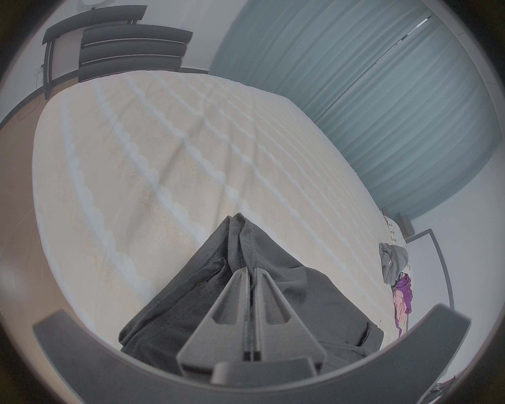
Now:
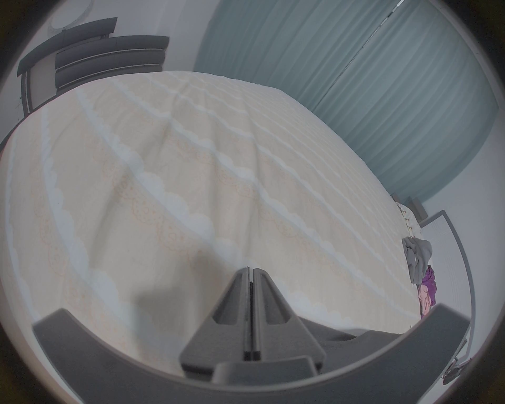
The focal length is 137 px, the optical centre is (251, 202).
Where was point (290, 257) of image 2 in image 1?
[267, 208]
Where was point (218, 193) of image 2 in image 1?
[230, 165]
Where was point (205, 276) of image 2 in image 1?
[219, 200]
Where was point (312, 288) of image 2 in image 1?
[279, 230]
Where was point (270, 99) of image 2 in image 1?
[275, 108]
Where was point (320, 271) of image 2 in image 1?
[287, 224]
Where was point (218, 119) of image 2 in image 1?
[233, 122]
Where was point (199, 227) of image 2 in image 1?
[219, 178]
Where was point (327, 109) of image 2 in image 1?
[329, 121]
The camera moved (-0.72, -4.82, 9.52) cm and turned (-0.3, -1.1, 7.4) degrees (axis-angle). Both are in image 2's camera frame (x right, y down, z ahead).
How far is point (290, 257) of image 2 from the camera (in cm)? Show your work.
Match in image 1: (267, 208)
Lens distortion: small
Corrected for the turn = (267, 208) rotated by (0.3, 1.1, -7.4) degrees = (270, 205)
Parallax in y = 205 - 257 = -52 px
Pixels from centre = 205 - 202 = 3 px
Depth = (focal length · move down - pixels from centre · move ahead) / parallax = (137 · (-4.82) - 3 · 9.52) / (-52) = (-660.34 - 28.56) / (-52) = -688.9 / (-52) = 13.2 cm
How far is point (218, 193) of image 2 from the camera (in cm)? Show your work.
Match in image 1: (230, 165)
Lens distortion: small
Corrected for the turn = (230, 165) rotated by (0.3, 1.1, -7.4) degrees = (228, 167)
Parallax in y = 167 - 193 = -26 px
Pixels from centre = 167 - 202 = -35 px
Depth = (focal length · move down - pixels from centre · move ahead) / parallax = (137 · (-4.82) - (-35) · 9.52) / (-26) = (-660.34 - (-333.2)) / (-26) = -327.14 / (-26) = 12.6 cm
